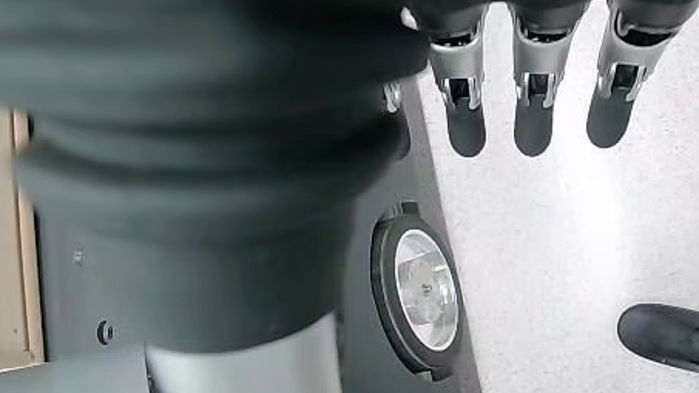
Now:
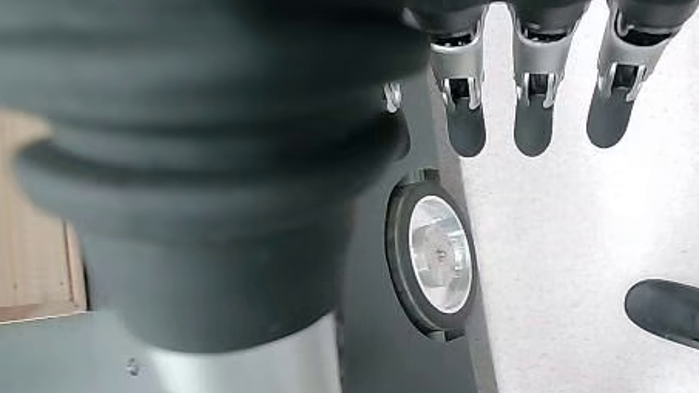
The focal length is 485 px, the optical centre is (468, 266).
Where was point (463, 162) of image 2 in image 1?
[444, 196]
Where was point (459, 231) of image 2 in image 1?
[443, 266]
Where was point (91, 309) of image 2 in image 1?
[49, 359]
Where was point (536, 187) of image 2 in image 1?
[519, 217]
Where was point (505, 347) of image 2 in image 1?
[496, 384]
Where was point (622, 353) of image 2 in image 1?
[619, 382]
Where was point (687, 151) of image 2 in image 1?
[666, 176]
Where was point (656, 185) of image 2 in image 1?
[638, 210]
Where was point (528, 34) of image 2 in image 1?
on the gripper
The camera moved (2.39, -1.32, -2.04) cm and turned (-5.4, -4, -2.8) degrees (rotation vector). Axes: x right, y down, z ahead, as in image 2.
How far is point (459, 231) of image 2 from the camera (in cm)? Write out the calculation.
Match in image 1: (443, 266)
Lens distortion: small
Corrected for the turn = (443, 266) rotated by (5.4, 4, 2.8) degrees = (478, 220)
Disparity in x = 478 - 459 = 19 px
Pixels from centre = 478 - 468 = 10 px
Depth = (focal length * move right - pixels from centre * move ahead) / disparity = (485 * 2.39 - 10 * (-2.04)) / 19 = (1159.15 - (-20.4)) / 19 = 1179.55 / 19 = 62.1 cm
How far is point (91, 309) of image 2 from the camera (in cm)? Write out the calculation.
Match in image 1: (49, 359)
Lens distortion: small
Corrected for the turn = (49, 359) rotated by (5.4, 4, 2.8) degrees = (106, 290)
Disparity in y = 290 - 309 = -19 px
Pixels from centre = 290 - 266 = 24 px
Depth = (focal length * move down - pixels from centre * move ahead) / disparity = (485 * (-1.32) - 24 * (-2.04)) / (-19) = (-640.2 - (-48.96)) / (-19) = -591.24 / (-19) = 31.1 cm
